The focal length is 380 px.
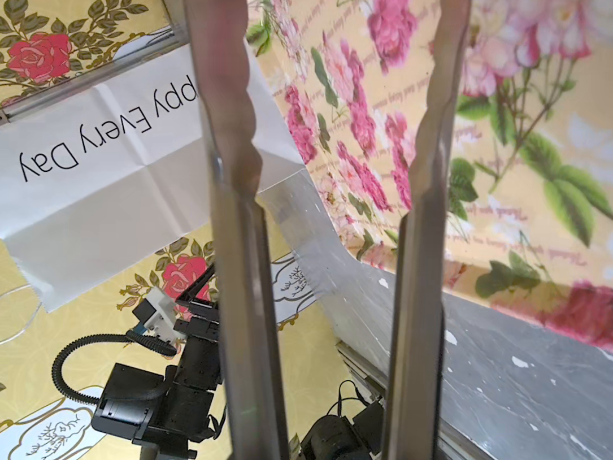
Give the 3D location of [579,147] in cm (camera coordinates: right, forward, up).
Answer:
(8.4, 11.4, 2.3)

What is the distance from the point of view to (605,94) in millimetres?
100

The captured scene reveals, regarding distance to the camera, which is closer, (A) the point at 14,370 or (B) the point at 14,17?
(B) the point at 14,17

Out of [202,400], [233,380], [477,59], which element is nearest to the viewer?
[233,380]

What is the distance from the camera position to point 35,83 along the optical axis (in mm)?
800

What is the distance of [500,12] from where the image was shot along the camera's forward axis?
11.6 centimetres

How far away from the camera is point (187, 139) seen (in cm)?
37.6

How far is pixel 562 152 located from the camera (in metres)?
0.12

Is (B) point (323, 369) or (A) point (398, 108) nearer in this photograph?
(A) point (398, 108)

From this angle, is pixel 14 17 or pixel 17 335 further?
pixel 17 335

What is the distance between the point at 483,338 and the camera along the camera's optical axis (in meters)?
0.23

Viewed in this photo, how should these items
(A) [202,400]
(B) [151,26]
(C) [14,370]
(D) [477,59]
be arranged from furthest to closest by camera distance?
(B) [151,26]
(C) [14,370]
(A) [202,400]
(D) [477,59]

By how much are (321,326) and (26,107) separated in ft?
2.50

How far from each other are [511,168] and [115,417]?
1.655ft

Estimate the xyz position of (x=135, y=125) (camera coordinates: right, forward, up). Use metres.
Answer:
(-0.153, 0.360, 0.087)

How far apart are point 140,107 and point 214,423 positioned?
0.38 metres

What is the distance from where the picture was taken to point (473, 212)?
175mm

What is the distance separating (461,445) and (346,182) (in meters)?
0.29

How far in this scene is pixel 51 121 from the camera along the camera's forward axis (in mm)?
339

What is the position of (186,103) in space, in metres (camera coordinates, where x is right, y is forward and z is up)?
(-0.109, 0.367, 0.108)

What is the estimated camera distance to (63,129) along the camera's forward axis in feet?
1.12

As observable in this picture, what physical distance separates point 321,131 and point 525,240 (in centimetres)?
18.1

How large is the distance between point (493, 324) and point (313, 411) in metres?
0.78
